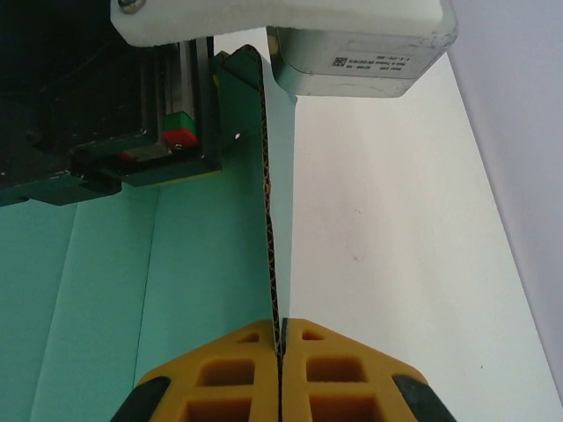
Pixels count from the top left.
[request] Gripper aimed at the white labelled housing at [352, 44], within 2 in?
[reply] no
